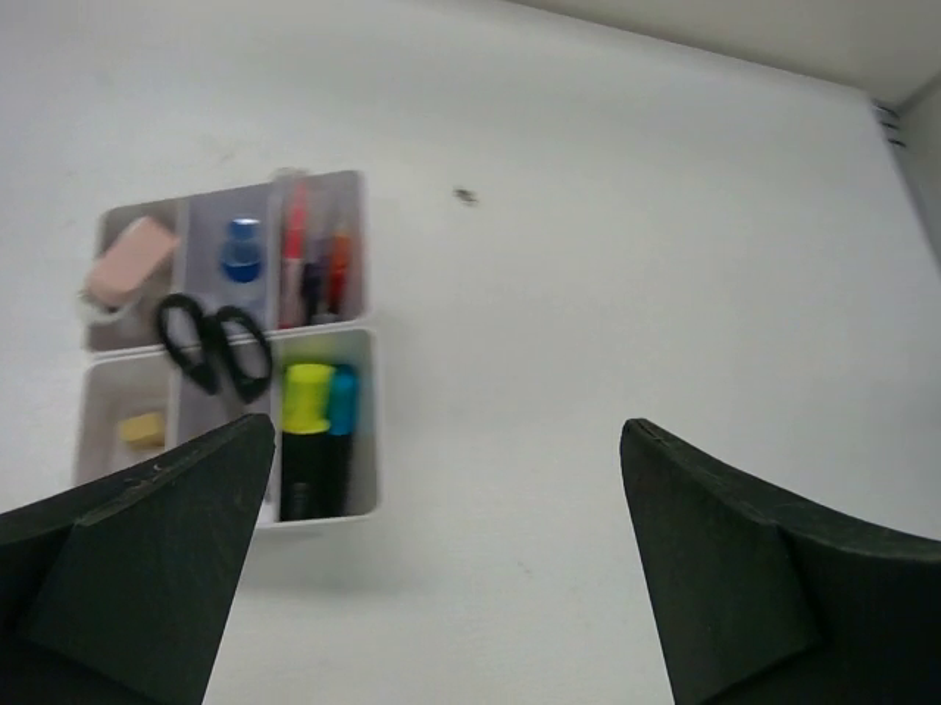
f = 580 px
Compared with the beige eraser at (141, 432), is the pale eraser at (144, 246) down or up in the picture?
up
Does the pale eraser at (144, 246) measure over 3.5 centimeters across? Answer yes or no.
no
